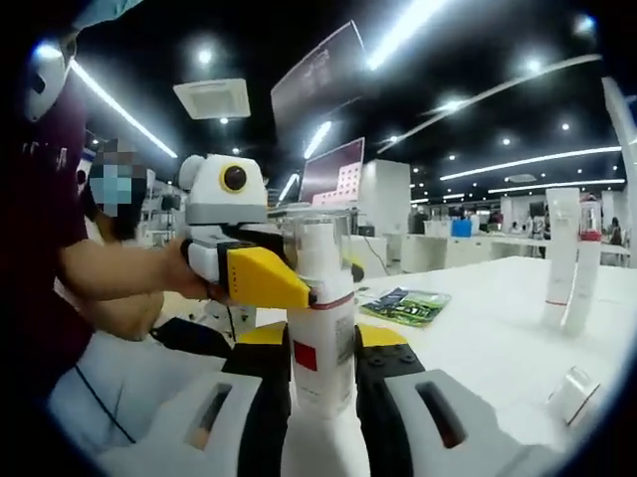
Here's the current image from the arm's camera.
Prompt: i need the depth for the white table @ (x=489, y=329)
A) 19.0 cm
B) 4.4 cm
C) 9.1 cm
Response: A

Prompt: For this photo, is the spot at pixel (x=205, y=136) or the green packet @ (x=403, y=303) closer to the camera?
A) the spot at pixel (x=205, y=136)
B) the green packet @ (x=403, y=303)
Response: B

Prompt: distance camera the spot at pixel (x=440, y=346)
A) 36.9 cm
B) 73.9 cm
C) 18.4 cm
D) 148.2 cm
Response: C

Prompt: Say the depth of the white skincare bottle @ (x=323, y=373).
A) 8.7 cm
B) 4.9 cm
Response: A

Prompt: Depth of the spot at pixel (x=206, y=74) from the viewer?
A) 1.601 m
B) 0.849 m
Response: A

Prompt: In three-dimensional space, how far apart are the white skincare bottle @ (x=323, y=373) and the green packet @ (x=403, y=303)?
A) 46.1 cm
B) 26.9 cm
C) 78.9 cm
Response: B

